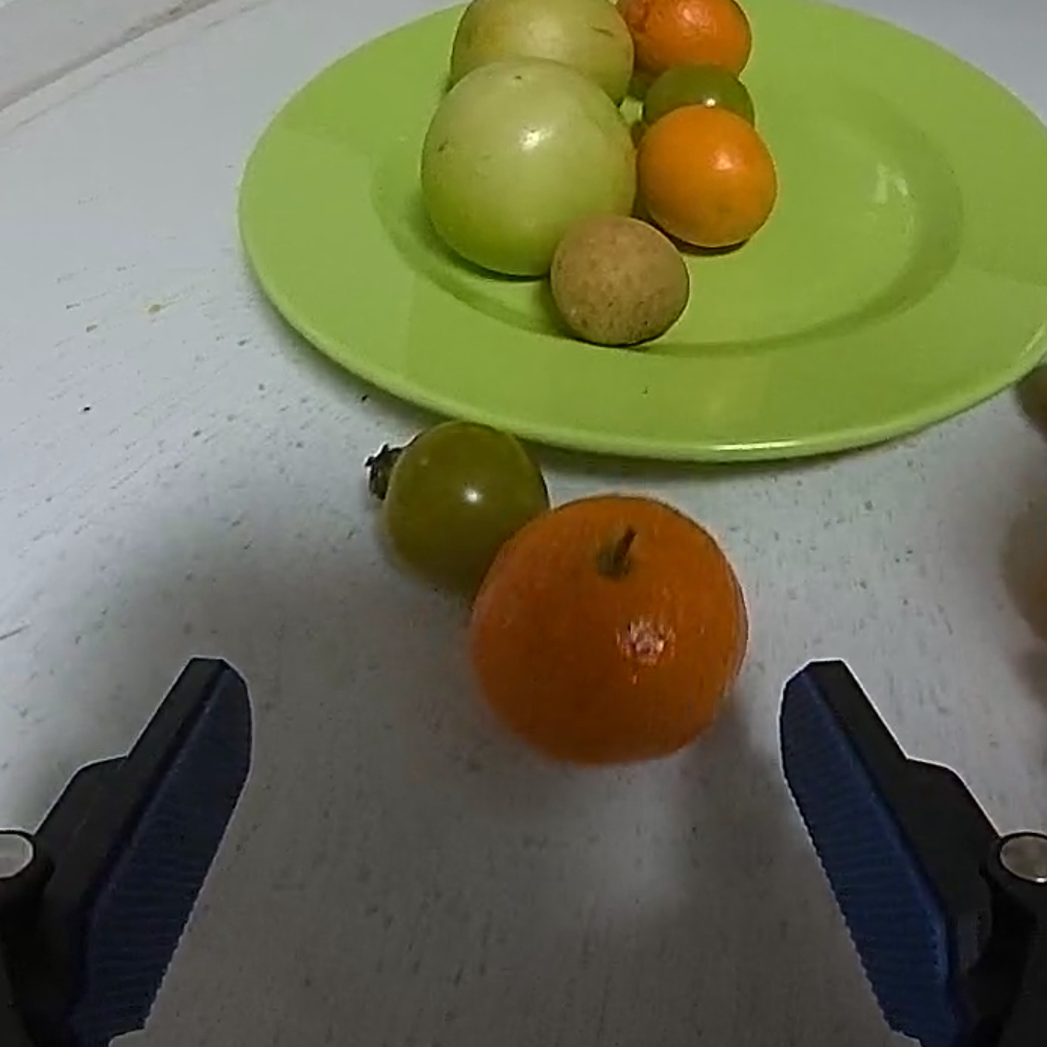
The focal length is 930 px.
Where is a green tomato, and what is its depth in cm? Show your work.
Pixel: (462, 488)
Edges: (399, 554), (504, 434)
Span in the image = √((504 − 399)² + (554 − 434)²) = 159 px
Actual span ≈ 2.6 cm
Depth = focal length × actual span ÷ span in the image = 930 × 2.6 ÷ 159 = 15.2 cm
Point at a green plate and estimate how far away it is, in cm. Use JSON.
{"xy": [922, 263], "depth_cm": 20.3}
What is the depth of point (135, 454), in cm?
19.0
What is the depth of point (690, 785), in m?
0.134
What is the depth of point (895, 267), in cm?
20.5
